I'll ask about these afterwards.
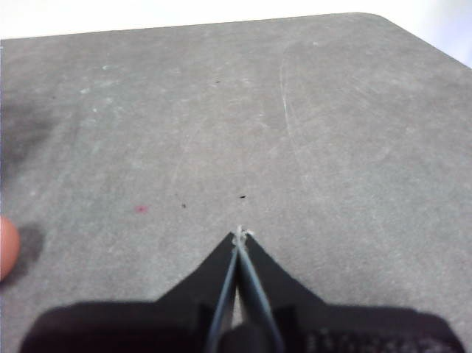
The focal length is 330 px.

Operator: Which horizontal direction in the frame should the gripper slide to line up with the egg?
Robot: Left
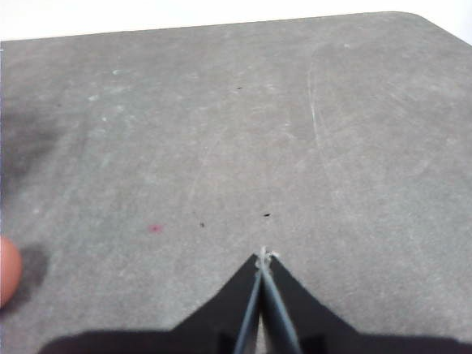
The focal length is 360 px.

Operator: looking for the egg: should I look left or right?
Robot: Left
